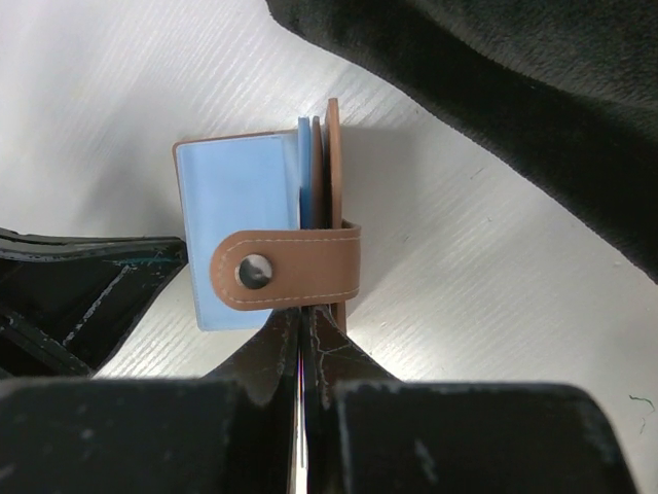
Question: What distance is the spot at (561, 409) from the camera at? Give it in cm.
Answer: That's 3.3 centimeters.

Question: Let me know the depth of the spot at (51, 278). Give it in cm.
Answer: That's 19.0 centimeters.

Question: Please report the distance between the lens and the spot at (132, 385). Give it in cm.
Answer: Maybe 3.3 centimeters.

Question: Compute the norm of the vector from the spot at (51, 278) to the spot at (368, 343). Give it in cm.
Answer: Approximately 15.3 centimeters.

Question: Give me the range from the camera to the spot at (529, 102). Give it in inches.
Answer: I'd say 6.6 inches.

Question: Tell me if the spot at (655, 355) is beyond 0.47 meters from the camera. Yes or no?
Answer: No.

